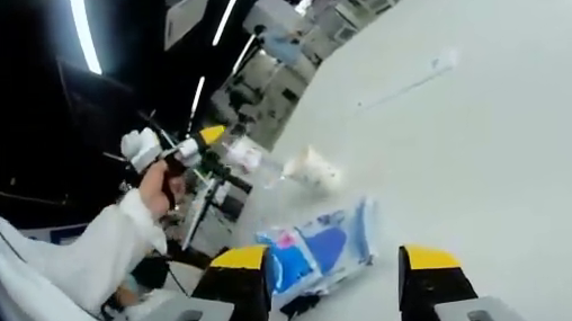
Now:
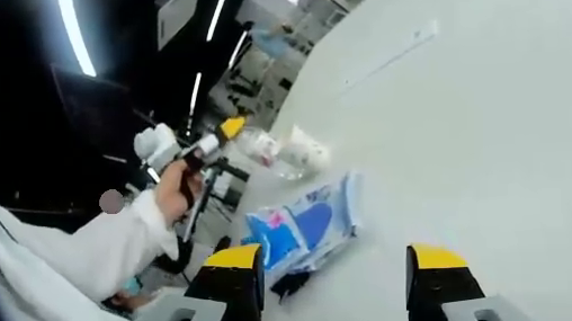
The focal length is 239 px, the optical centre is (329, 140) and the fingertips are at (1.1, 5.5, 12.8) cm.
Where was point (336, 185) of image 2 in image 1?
[351, 211]
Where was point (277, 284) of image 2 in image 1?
[287, 305]
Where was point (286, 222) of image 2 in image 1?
[297, 244]
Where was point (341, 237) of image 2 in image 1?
[357, 264]
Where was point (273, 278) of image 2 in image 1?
[284, 300]
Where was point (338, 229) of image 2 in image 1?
[353, 255]
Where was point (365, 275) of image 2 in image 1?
[379, 300]
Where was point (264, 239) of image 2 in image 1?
[274, 259]
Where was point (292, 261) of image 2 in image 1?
[304, 285]
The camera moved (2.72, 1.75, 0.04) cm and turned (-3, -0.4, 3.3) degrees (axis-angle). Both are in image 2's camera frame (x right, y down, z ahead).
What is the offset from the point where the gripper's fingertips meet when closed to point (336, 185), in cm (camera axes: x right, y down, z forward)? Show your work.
In image 1: (351, 211)
Lens distortion: small
Corrected for the turn = (351, 211) rotated by (3, 0.4, -3.3) degrees = (356, 196)
Shift in x = 356 - 336 = 20 px
Pixels from centre = 356 - 329 = 27 px
Depth = (focal length · move right - pixels from centre · move ahead) / shift = (239 · 2.72 - 27 · 0.04) / 20 = (650.08 - 1.08) / 20 = 649 / 20 = 32.5 cm
Right of the camera = (x - centre x) · depth / focal length = (336 - 329) · 32.5 / 239 = 1.0 cm
Down from the camera = (y - centre y) · depth / focal length = (185 - 140) · 32.5 / 239 = 6.1 cm
From the fingertips = (right, down, depth) - fingertips = (1.0, 6.1, 32.5) - (1.1, 5.5, 12.8) = (-0.1, 0.6, 19.7) cm
If I closed now, would that point be between the fingertips? no
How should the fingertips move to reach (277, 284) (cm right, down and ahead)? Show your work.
In image 1: (287, 305)
Lens distortion: too large to triangulate
Depth ≈ 28.6 cm
Right of the camera ≈ -7.4 cm
Down from the camera ≈ 20.2 cm
From the fingertips = (right, down, depth) - fingertips = (-7.4, 20.2, 28.6) - (1.1, 5.5, 12.8) = (-8.5, 14.7, 15.8) cm
If I closed now, would that point be between the fingertips? no
